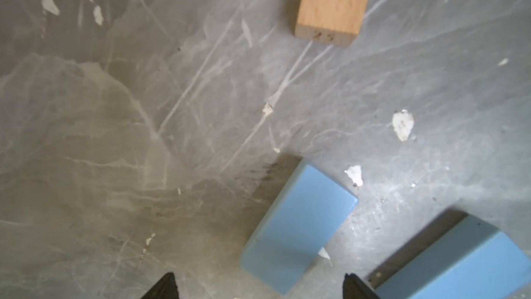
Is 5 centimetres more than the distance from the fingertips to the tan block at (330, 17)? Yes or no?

No

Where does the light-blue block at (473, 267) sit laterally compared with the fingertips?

Right by 9.8 centimetres

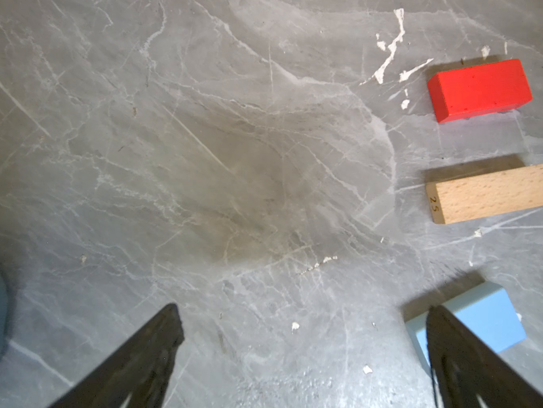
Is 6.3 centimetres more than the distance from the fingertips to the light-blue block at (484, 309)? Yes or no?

No

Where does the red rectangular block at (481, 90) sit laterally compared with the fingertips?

Right by 12.1 centimetres

